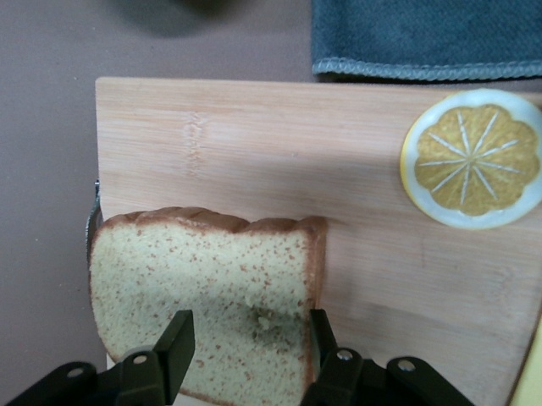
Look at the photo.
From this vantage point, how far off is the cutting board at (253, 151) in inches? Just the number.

6.7

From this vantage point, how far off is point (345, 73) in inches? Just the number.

5.9

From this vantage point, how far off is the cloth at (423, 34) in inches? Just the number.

5.6

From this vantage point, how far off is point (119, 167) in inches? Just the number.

7.9

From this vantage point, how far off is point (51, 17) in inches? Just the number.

8.2

